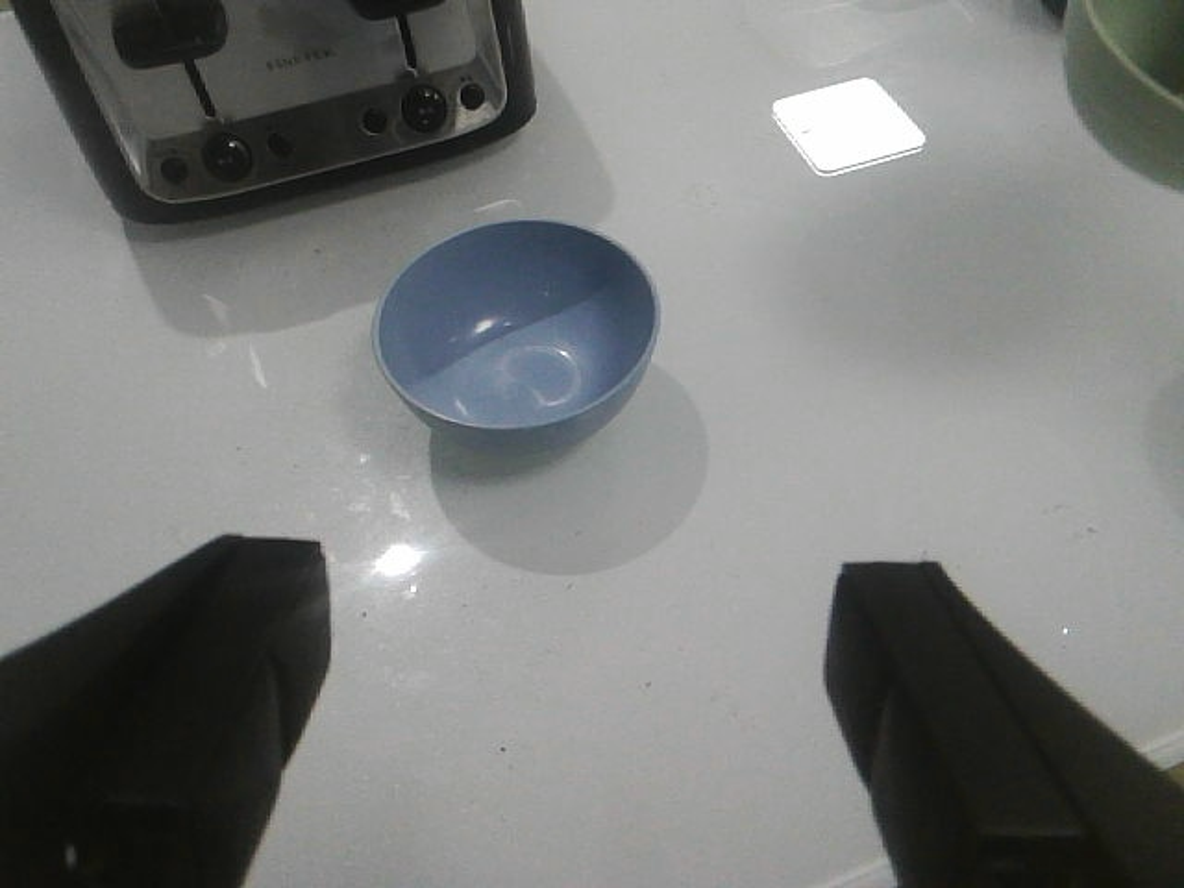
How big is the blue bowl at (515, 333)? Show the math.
Real size ≈ 13.1 cm
Edge pixels: (374, 335), (655, 335)
Size in pixels = 655 - 374 = 281 px
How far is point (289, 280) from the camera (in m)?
0.529
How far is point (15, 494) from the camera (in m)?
0.445
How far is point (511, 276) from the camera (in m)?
0.477
